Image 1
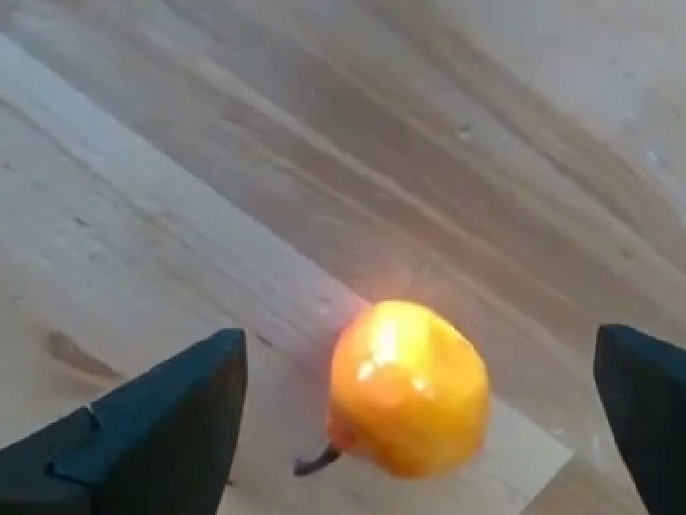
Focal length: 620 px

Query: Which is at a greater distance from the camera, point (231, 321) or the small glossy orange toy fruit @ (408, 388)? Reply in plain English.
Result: Probably point (231, 321).
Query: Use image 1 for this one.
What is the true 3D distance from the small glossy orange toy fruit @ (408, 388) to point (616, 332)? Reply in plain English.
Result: Roughly 4 cm.
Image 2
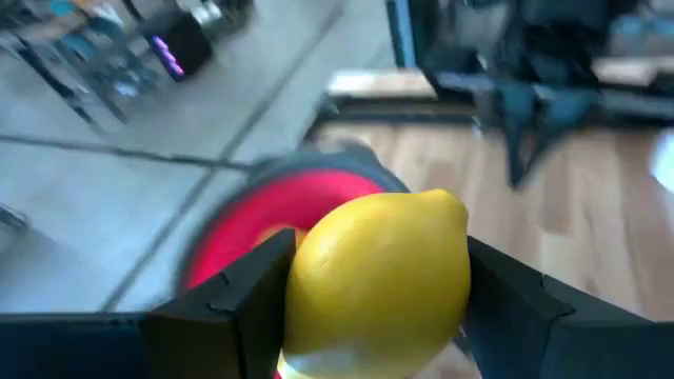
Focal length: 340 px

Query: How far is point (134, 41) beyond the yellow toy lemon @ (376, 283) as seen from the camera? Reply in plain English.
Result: Around 290 cm, I think.
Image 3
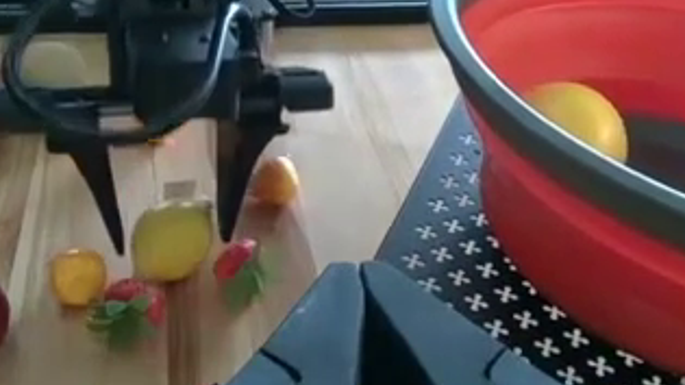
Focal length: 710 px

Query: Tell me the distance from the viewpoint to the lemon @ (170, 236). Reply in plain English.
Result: Somewhere near 39 cm.
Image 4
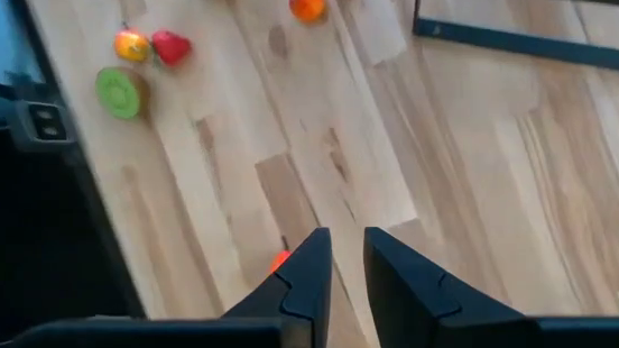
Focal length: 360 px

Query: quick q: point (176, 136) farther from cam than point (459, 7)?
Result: yes
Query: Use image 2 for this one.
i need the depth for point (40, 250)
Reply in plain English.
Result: 207 cm, roughly.
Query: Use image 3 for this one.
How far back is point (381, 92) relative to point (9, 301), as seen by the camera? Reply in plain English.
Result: by 20 cm
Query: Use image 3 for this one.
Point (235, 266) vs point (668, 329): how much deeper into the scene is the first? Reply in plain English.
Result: 20 cm.
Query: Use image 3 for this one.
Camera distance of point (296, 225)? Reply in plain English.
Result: Point (296, 225) sits about 45 cm away.
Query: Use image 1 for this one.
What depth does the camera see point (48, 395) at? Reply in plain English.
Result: Roughly 14 cm from the viewpoint.
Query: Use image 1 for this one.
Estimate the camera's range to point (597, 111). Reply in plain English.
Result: Maybe 12 cm.
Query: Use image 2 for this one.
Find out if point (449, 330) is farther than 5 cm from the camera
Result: yes
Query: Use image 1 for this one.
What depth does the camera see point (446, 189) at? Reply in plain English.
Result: That's 12 cm.
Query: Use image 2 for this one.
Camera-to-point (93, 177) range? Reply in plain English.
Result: Depth: 248 cm.
